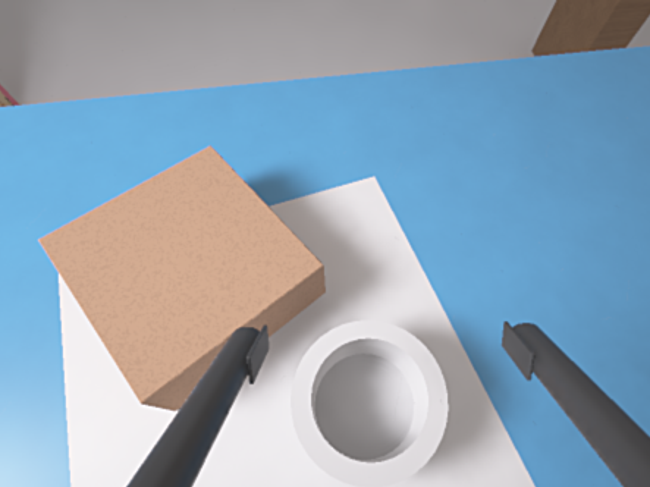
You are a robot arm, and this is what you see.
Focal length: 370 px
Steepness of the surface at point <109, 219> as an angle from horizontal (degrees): 0 deg
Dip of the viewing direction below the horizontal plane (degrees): 61 deg
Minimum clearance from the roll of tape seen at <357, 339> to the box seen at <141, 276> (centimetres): 4 centimetres
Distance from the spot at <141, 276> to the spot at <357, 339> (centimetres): 16 centimetres
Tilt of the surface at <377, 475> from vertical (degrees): 90 deg
